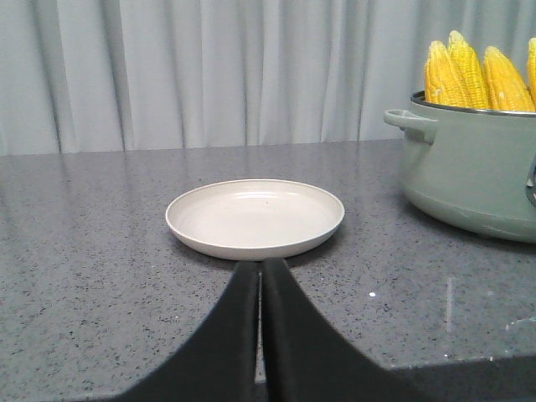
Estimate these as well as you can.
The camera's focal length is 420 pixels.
Operator: what's the side-to-side gap from the fingers to the pot
A rough figure will do.
Robot: Right by 8 inches
Operator: How deep is the cream plate relative to the fingertips, in the gripper's pointing direction? A rough figure will do.
Robot: 13 inches
Operator: what depth is the pot at
A rough figure will do.
Robot: 16 inches
